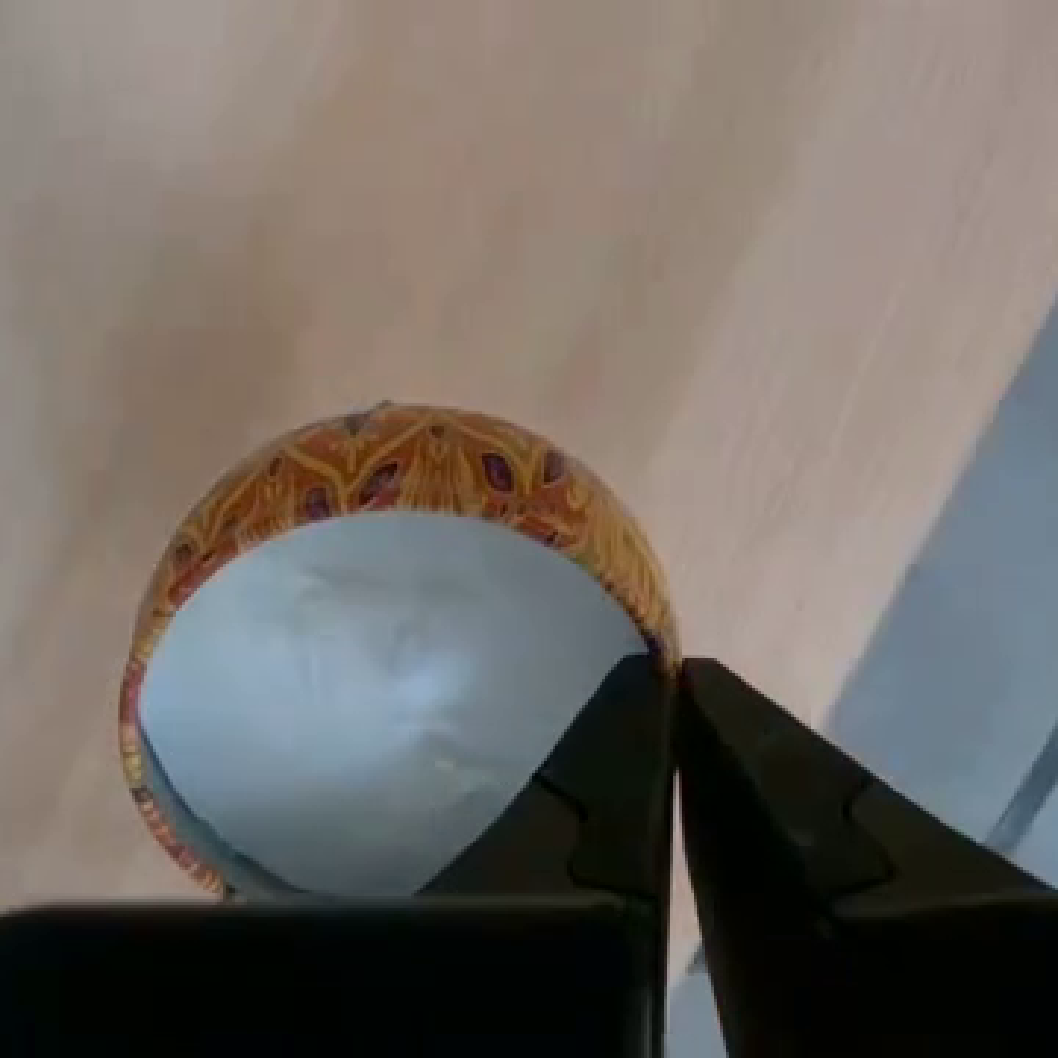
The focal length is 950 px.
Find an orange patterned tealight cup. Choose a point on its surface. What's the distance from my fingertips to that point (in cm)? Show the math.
Where the fingertips would meet: at (685, 693), depth ≈ 10.9 cm
Orange patterned tealight cup: at (404, 598), depth ≈ 10.8 cm
Forward = object depth - fingertip depth = 10.8 - 10.9 = -0.1 cm
Right of the fingertips ≈ -3.2 cm
Down from the fingertips ≈ -1.1 cm
Total distance = sqrt(forward^2 + right^2 + down^2) = sqrt((-0.1)^2 + (-3.2)^2 + (-1.1)^2) = 3.4 cm
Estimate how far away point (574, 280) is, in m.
0.163
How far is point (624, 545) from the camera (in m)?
0.110
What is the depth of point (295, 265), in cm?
15.2
